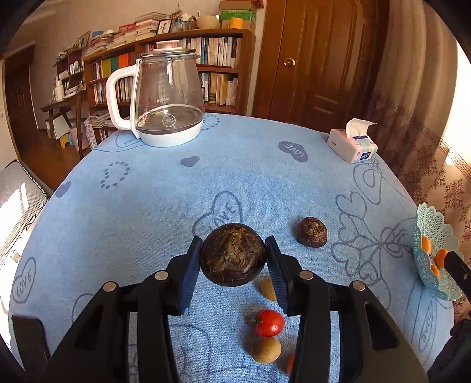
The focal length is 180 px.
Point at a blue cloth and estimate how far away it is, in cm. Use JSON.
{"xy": [177, 206], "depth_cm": 22.6}
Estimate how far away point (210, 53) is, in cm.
88.6
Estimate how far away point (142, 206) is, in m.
0.22
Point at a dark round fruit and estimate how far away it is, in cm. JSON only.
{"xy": [233, 254], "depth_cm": 10.1}
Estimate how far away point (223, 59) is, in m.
0.90
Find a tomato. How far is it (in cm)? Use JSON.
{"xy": [269, 323], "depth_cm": 12.3}
